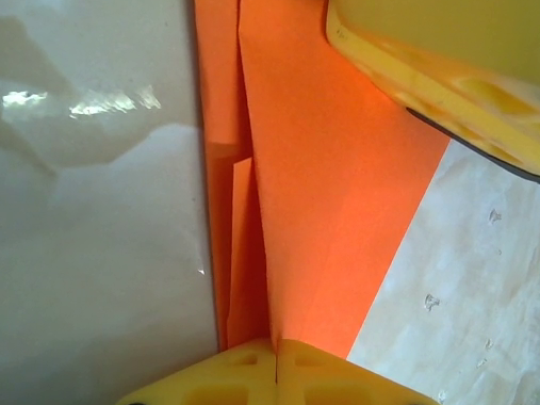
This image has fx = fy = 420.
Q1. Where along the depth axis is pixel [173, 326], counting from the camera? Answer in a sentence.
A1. Along the camera's viewing axis, pixel [173, 326] is 0.077 m out.

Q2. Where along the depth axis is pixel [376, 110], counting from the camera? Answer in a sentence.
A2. Along the camera's viewing axis, pixel [376, 110] is 0.101 m out.

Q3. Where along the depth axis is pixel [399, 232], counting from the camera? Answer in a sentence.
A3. Along the camera's viewing axis, pixel [399, 232] is 0.124 m out.

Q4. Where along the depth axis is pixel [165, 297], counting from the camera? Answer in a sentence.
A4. Along the camera's viewing axis, pixel [165, 297] is 0.075 m out.

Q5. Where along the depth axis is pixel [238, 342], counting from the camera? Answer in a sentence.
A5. Along the camera's viewing axis, pixel [238, 342] is 0.087 m out.

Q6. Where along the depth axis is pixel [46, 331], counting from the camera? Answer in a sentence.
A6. Along the camera's viewing axis, pixel [46, 331] is 0.062 m out.

